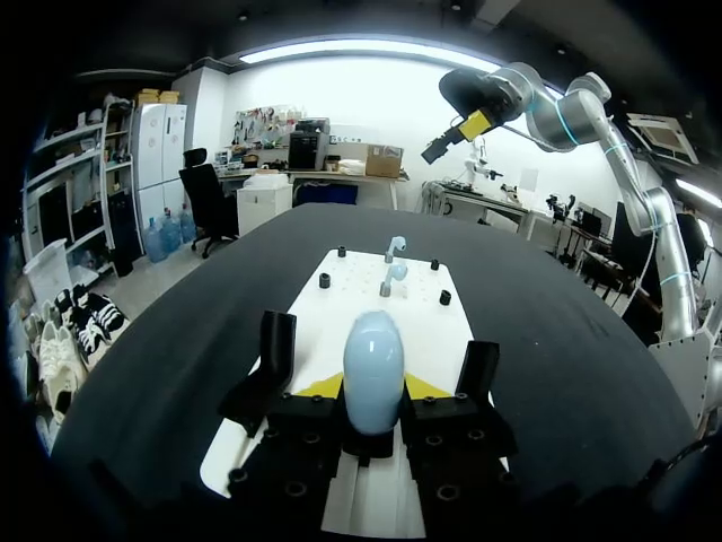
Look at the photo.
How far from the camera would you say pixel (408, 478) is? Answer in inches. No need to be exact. 3
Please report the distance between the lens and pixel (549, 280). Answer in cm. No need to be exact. 36
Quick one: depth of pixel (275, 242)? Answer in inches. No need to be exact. 14
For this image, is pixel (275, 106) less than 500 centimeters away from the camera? Yes.
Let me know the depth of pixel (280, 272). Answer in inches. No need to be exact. 10
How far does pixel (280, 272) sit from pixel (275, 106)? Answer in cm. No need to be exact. 344
